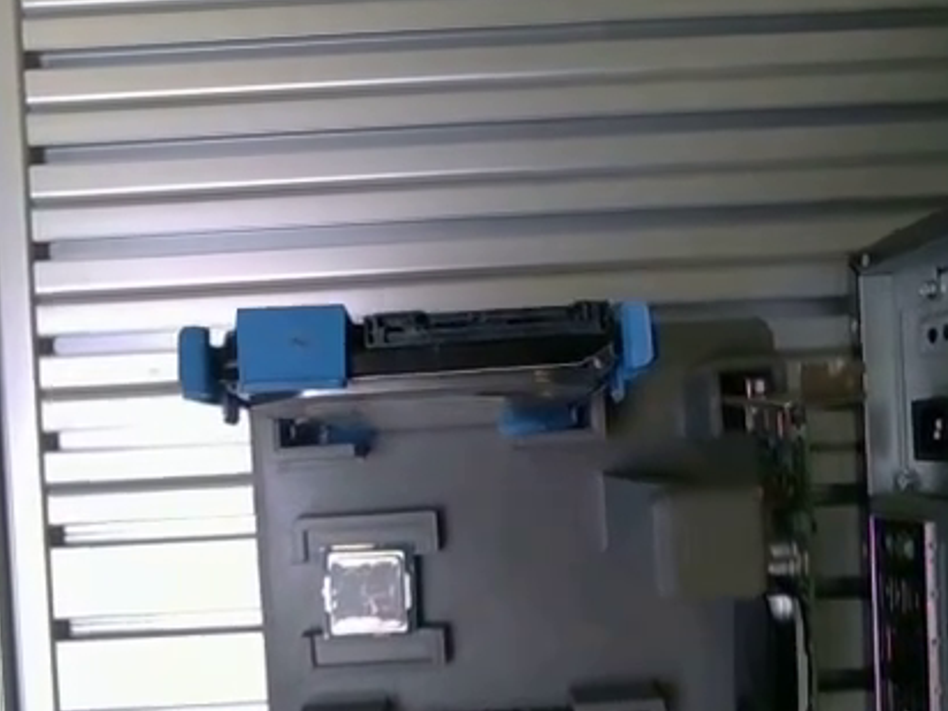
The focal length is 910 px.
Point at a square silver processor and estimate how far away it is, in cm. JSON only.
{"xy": [369, 580], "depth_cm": 36.0}
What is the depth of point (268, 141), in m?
0.38
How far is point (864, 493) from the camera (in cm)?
38.0
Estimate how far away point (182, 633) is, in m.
0.38
